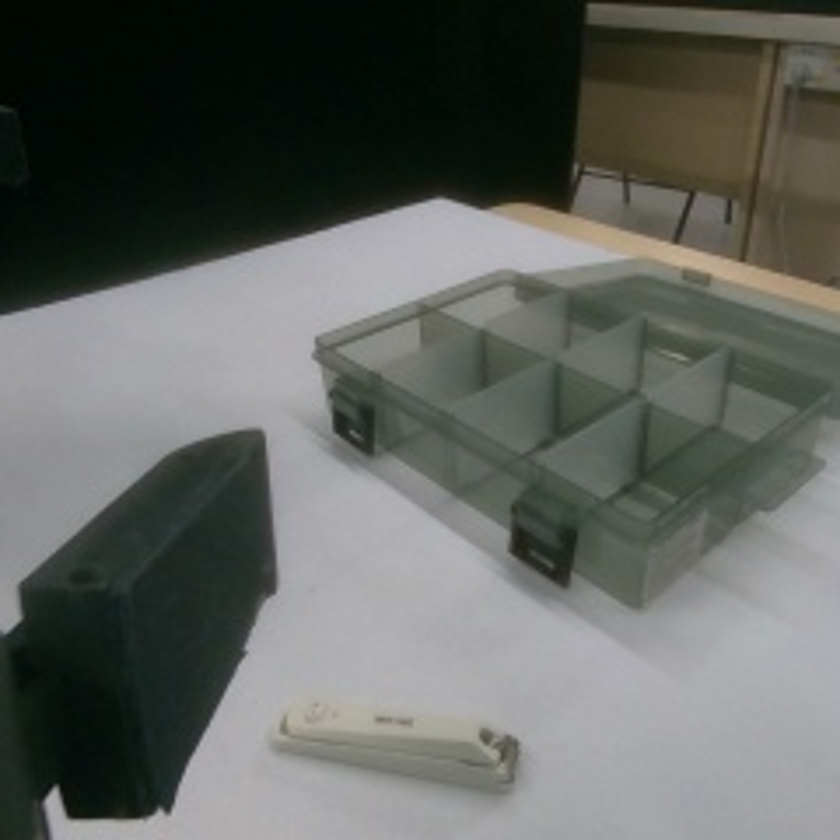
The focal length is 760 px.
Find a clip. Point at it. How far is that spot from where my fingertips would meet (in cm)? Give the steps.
Where the fingertips would meet: pixel (551, 478), depth ≈ 11.2 cm
Clip: pixel (400, 736), depth ≈ 20.6 cm
Forward = object depth − fingertip depth = 20.6 − 11.2 = 9.4 cm
Right of the fingertips ≈ -3.3 cm
Down from the fingertips ≈ 7.7 cm
Distance = √(forward² + right² + down²) = √(9.4² + (-3.3)² + 7.7²) = 12.6 cm
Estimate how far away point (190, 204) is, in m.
0.85
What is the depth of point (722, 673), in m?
0.24
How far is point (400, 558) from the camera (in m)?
0.29
